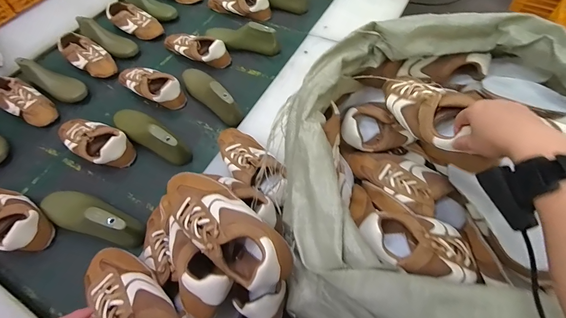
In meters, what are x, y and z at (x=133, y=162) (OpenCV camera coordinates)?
(-0.407, 0.010, 0.809)

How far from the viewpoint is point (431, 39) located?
0.556 metres

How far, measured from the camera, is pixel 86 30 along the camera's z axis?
1.052 metres

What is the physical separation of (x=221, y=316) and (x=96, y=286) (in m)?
0.220

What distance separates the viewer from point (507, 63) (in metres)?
0.647

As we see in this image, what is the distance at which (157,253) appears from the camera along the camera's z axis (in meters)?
0.584

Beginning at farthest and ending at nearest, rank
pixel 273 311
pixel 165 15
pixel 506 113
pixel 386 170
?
pixel 165 15 > pixel 386 170 > pixel 273 311 > pixel 506 113

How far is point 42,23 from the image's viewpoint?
3.668ft

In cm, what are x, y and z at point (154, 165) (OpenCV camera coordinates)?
(-35.1, 1.6, 81.6)

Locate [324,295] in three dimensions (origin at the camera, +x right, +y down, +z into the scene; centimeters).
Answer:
(7.2, 23.5, 54.0)

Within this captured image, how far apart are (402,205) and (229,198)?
12.87 inches

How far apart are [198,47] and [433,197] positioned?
2.727 ft

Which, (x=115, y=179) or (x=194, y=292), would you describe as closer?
(x=194, y=292)

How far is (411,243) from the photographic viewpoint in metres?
0.532

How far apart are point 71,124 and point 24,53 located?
53.7 centimetres

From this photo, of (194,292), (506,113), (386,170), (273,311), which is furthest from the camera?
(386,170)

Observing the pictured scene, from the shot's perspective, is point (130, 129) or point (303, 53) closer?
point (130, 129)

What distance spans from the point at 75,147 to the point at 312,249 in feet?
2.311

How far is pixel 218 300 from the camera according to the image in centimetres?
48.6

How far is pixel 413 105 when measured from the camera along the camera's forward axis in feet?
1.617

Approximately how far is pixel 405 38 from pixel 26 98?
1033mm

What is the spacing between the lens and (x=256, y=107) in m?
0.849

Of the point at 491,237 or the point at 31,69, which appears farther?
the point at 31,69
